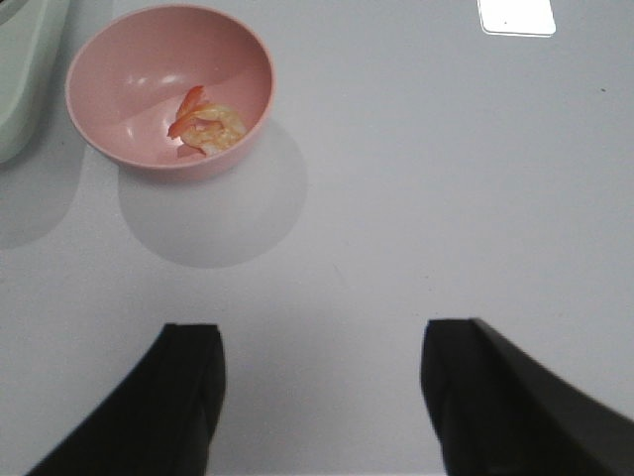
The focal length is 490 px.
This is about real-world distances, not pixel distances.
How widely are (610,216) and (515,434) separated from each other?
1.128 feet

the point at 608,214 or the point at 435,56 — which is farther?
the point at 435,56

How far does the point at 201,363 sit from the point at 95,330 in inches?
9.87

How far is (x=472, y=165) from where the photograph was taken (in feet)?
1.236

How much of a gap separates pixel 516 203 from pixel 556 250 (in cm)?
4.3

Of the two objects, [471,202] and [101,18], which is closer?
[471,202]

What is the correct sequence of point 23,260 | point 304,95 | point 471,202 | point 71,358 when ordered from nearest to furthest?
point 71,358 < point 23,260 < point 471,202 < point 304,95

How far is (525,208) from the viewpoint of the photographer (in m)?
0.364

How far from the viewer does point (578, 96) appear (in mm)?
409

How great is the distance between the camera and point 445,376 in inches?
3.72

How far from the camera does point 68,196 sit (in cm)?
34.7

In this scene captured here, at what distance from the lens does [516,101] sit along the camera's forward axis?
0.403m

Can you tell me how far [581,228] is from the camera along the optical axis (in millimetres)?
360

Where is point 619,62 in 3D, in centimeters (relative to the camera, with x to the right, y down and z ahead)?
(26.5, -14.2, 42.7)

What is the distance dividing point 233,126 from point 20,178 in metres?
0.156

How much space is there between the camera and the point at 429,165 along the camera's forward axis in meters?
0.375

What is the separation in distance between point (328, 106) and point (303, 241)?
0.118 m

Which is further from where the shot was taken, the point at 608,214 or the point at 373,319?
the point at 608,214

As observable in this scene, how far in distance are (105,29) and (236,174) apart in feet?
0.423

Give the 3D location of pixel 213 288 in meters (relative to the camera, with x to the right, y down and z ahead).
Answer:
(-0.067, 0.041, 0.327)

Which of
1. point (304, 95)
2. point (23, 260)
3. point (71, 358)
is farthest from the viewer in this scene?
point (304, 95)

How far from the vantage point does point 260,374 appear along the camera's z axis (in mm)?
306

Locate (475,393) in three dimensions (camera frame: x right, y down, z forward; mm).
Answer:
(29, 30, 88)
